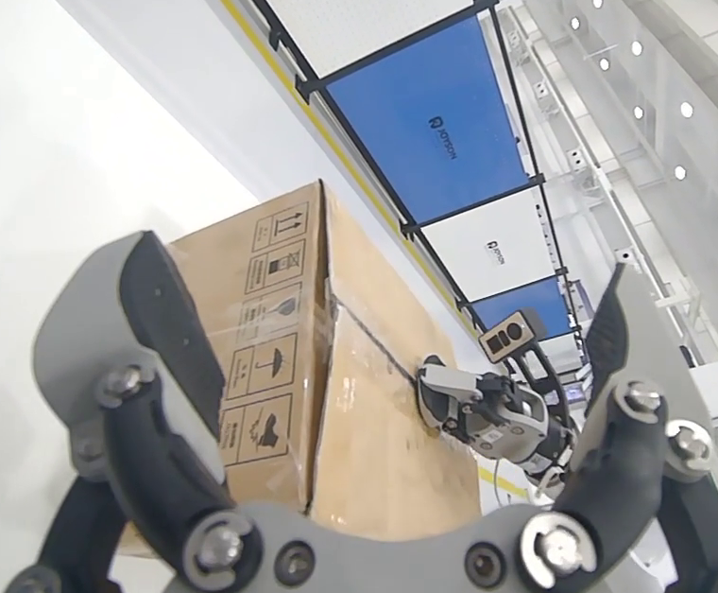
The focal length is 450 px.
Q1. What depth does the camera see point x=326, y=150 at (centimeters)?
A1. approx. 255.3 cm

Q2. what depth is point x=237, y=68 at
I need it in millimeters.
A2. approx. 1906 mm

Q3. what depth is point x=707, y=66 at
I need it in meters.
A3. approx. 4.817 m

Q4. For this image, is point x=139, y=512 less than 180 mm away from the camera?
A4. yep

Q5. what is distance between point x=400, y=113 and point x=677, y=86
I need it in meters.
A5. approx. 4.952 m

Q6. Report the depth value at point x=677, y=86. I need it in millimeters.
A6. approx. 5251 mm

